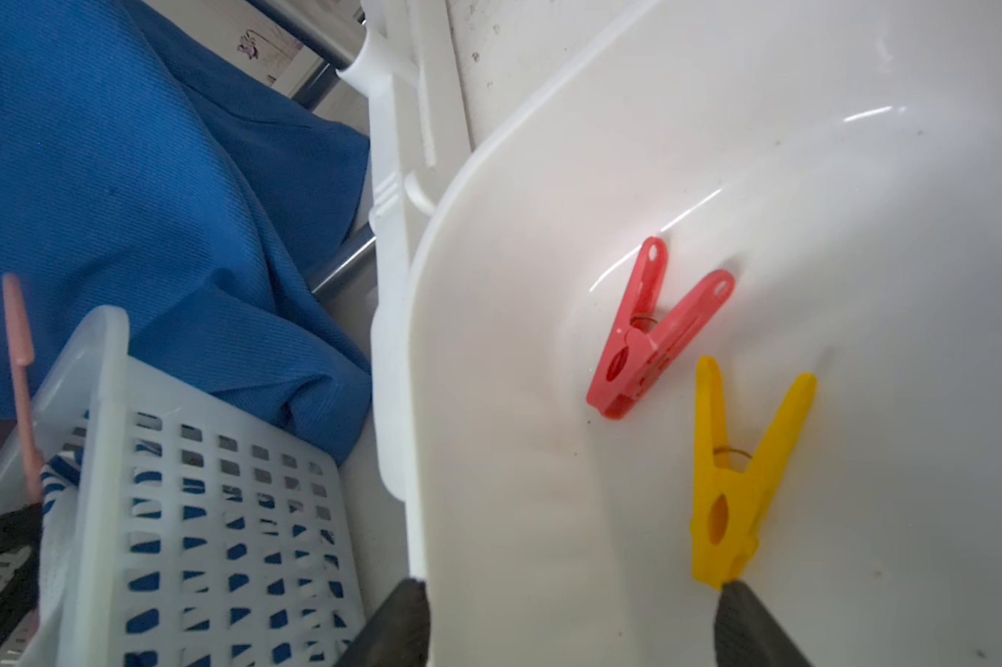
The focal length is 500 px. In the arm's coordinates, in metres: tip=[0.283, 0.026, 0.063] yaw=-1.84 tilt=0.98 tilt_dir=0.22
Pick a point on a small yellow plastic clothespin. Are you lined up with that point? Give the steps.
Small yellow plastic clothespin: at (732, 495)
Where the gripper would land if lowered straight down: (686, 584)
Offset right in the image ≈ 0.018 m
Offset up in the image ≈ 0.021 m
Image right, in the arm's axes = (cos(yaw), sin(yaw)) = (cos(-1.84), sin(-1.84)) = (-0.266, -0.964)
Image up, in the arm's axes = (-sin(yaw), cos(yaw)) = (0.964, -0.266)
Move = offset right × image right + offset up × image up = 0.018 × (-0.266, -0.964) + 0.021 × (0.964, -0.266) = (0.015, -0.023) m
Target = tip + move = (0.283, 0.026) + (0.015, -0.023) = (0.298, 0.003) m
Distance to move = √(0.015² + (-0.023)²) = 0.027 m
Lined up (within 0.02 m)? 0.027 ≥ 0.02, so no
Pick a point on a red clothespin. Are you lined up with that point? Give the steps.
Red clothespin: at (643, 343)
Where the gripper would land if lowered straight down: (686, 584)
Offset right in the image ≈ -0.004 m
Offset up in the image ≈ 0.062 m
Image right, in the arm's axes = (cos(yaw), sin(yaw)) = (cos(-1.84), sin(-1.84)) = (-0.266, -0.964)
Image up, in the arm's axes = (-sin(yaw), cos(yaw)) = (0.964, -0.266)
Move = offset right × image right + offset up × image up = -0.004 × (-0.266, -0.964) + 0.062 × (0.964, -0.266) = (0.061, -0.013) m
Target = tip + move = (0.283, 0.026) + (0.061, -0.013) = (0.344, 0.013) m
Distance to move = √(0.061² + (-0.013)²) = 0.062 m
Lined up (within 0.02 m)? 0.062 ≥ 0.02, so no
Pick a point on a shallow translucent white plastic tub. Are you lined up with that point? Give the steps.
Shallow translucent white plastic tub: at (935, 106)
Where the gripper would land if lowered straight down: (686, 584)
Offset right in the image ≈ 0.080 m
Offset up in the image ≈ 0.109 m
Image right, in the arm's axes = (cos(yaw), sin(yaw)) = (cos(-1.84), sin(-1.84)) = (-0.266, -0.964)
Image up, in the arm's axes = (-sin(yaw), cos(yaw)) = (0.964, -0.266)
Move = offset right × image right + offset up × image up = 0.080 × (-0.266, -0.964) + 0.109 × (0.964, -0.266) = (0.084, -0.106) m
Target = tip + move = (0.283, 0.026) + (0.084, -0.106) = (0.367, -0.080) m
Distance to move = √(0.084² + (-0.106)²) = 0.135 m
Lined up (within 0.02 m)? 0.135 ≥ 0.02, so no
